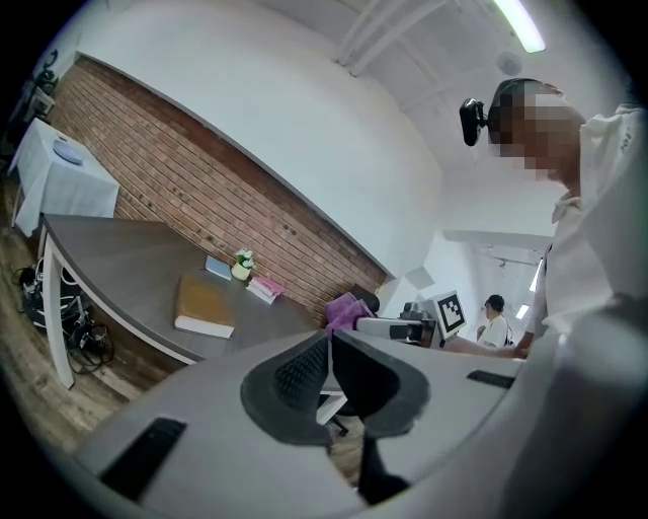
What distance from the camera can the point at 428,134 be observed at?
4.422 feet

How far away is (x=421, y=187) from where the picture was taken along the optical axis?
4.857 ft

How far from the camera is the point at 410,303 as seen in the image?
0.260 meters

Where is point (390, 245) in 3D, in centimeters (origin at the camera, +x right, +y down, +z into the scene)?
(59.6, -9.8, 135.6)

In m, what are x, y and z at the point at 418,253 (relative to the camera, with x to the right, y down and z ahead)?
(0.939, -0.024, 1.415)

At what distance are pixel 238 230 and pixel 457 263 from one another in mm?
2629

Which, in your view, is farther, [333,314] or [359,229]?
[359,229]

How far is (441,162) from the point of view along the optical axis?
1.562 metres

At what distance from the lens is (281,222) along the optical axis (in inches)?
41.41

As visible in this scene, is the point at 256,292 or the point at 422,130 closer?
the point at 256,292

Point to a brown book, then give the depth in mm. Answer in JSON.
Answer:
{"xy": [204, 305], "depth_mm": 340}

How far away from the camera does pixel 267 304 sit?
0.774 metres

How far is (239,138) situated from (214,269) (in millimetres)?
787

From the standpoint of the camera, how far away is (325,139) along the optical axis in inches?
37.60

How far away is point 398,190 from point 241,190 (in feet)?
4.395

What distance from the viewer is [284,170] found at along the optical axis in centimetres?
87.5

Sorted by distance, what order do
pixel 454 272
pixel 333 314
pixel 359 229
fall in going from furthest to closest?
pixel 454 272
pixel 359 229
pixel 333 314

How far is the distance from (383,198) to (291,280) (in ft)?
3.412
